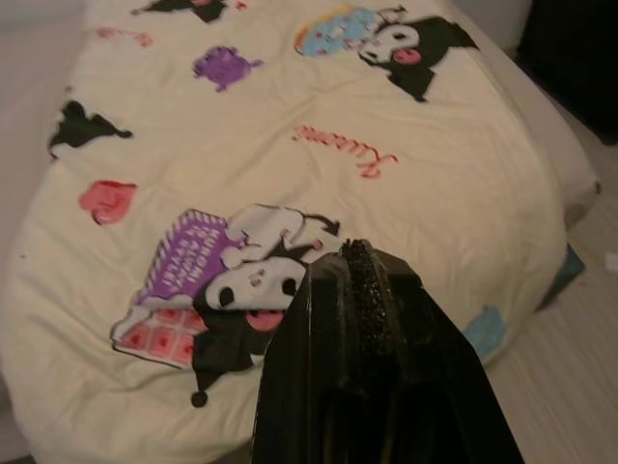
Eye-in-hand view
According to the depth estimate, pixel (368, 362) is 0.065 meters from the camera.
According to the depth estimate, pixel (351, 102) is 0.576 meters from the camera.
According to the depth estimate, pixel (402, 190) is 0.468 meters from the camera.
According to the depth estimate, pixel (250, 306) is 0.415 meters from the camera.
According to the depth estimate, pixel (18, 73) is 0.904 meters from the camera.
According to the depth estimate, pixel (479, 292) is 0.431 meters from the camera.
